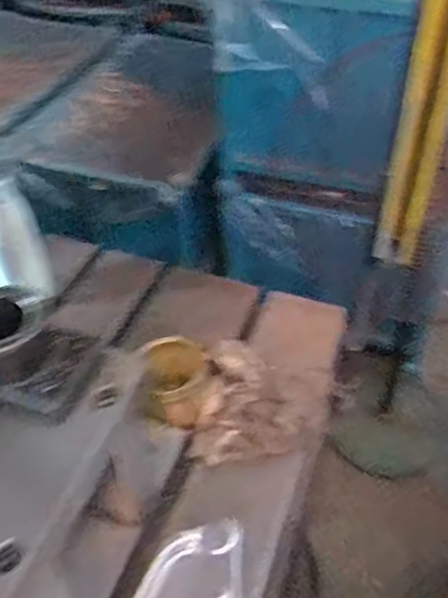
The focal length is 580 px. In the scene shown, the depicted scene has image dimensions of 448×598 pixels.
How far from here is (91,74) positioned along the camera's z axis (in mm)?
2607

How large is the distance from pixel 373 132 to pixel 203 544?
119.2 centimetres

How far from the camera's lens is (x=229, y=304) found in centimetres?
88.7

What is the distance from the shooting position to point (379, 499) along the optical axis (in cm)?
205.6

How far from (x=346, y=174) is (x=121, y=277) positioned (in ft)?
3.142

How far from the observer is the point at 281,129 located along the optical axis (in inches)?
68.92

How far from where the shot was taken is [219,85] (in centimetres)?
181.8

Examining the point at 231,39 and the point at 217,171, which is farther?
the point at 217,171

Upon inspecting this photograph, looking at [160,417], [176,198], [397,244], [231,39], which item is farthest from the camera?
[176,198]

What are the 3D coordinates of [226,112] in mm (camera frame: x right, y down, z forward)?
(9, -614, 1860)

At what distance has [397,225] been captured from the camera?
0.810 metres

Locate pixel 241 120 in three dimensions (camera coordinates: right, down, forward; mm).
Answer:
(56, -580, 1834)

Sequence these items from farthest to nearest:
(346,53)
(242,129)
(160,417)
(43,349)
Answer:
(242,129) → (346,53) → (160,417) → (43,349)

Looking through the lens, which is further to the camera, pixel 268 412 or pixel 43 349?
pixel 268 412

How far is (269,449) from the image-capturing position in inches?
28.26

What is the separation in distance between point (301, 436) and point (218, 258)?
1.589m

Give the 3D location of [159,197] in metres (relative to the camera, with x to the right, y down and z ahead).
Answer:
(-0.246, -0.389, 2.193)

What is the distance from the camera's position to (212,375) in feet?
2.514

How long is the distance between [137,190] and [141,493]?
1703 mm

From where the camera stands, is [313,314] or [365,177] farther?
[365,177]

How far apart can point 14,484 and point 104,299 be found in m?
0.481

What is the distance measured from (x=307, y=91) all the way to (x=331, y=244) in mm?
552

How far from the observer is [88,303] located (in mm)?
949
